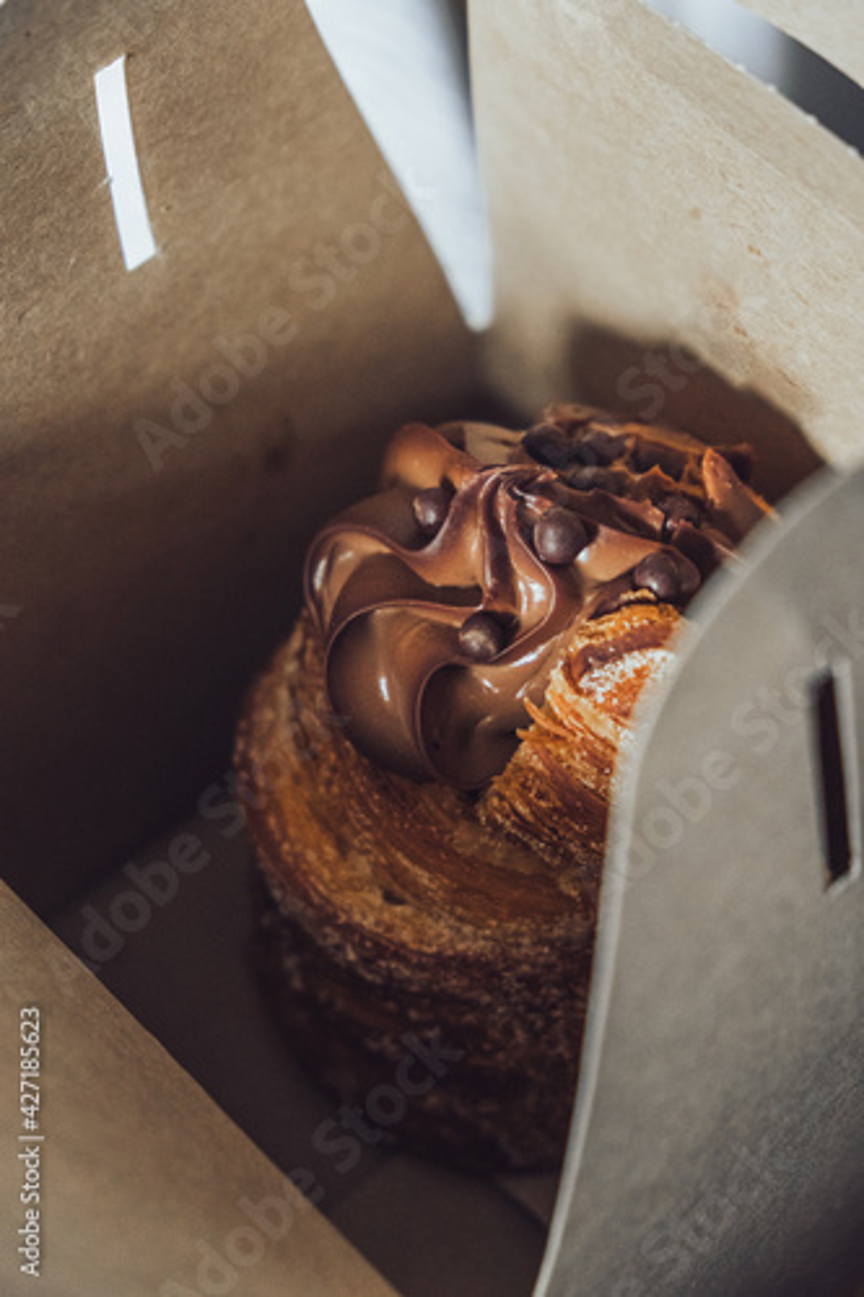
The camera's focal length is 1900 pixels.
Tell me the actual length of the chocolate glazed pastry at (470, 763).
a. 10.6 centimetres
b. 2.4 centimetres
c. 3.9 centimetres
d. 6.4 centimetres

a.

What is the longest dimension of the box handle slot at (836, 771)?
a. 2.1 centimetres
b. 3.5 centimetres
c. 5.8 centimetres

a.

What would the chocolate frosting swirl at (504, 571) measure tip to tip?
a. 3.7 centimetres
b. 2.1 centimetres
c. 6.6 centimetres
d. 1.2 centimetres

c.

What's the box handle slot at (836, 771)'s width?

0.4 centimetres

